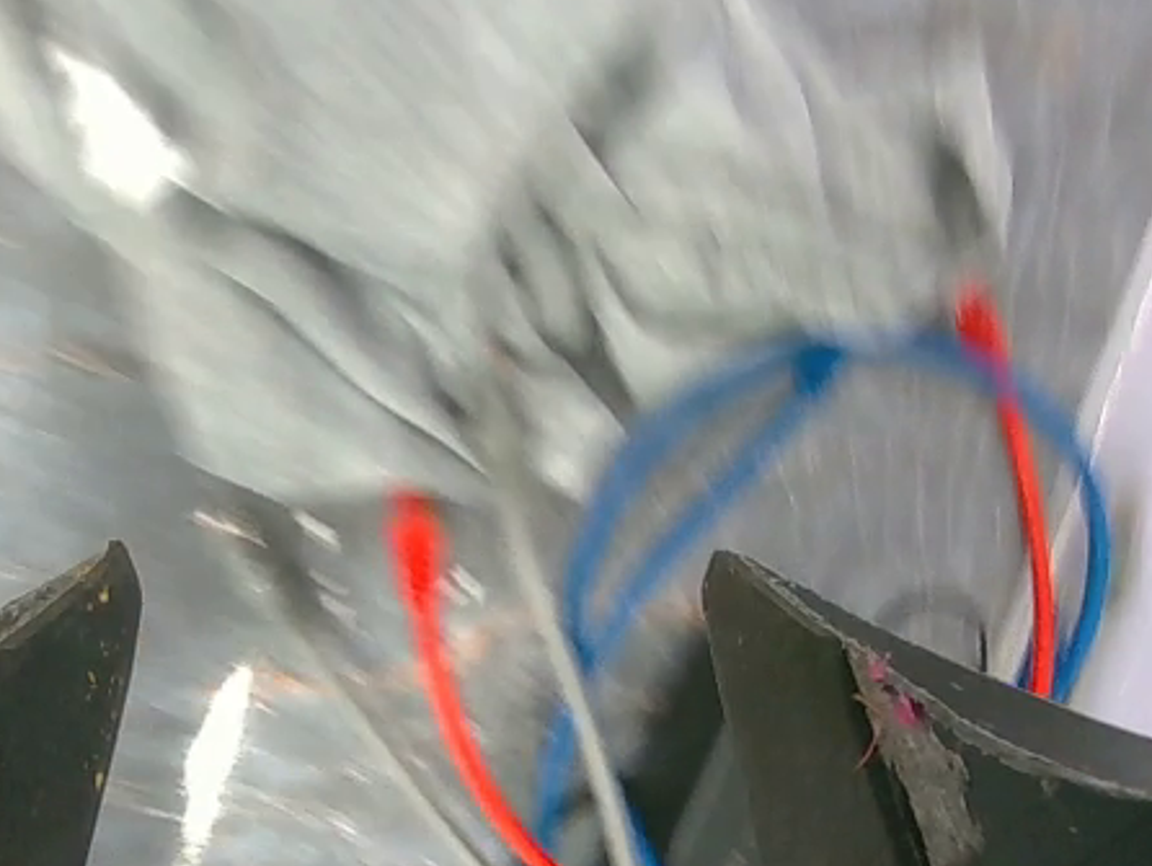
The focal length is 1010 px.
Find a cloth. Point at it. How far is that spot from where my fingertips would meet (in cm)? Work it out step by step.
Where the fingertips would meet: pixel (421, 578), depth ≈ 14.9 cm
Cloth: pixel (471, 84), depth ≈ 24.2 cm
Forward = object depth - fingertip depth = 24.2 - 14.9 = 9.3 cm
Right of the fingertips ≈ 1.1 cm
Down from the fingertips ≈ -10.5 cm
Straight-line distance = √(forward² + right² + down²) = √(9.3² + 1.1² + (-10.5)²) = 14.1 cm
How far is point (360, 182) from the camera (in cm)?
24.5
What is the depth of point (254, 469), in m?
0.27
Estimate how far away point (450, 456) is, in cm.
27.1
